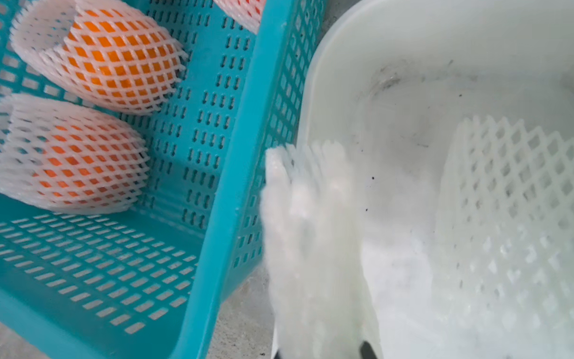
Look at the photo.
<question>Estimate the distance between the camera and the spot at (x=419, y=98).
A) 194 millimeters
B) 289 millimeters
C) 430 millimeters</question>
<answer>A)</answer>
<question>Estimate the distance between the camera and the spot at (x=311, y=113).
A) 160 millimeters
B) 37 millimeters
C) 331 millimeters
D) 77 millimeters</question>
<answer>A)</answer>
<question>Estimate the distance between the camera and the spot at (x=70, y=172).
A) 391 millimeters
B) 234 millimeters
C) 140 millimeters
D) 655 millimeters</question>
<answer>B)</answer>
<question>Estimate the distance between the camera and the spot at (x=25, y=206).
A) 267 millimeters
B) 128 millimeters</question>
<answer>A)</answer>
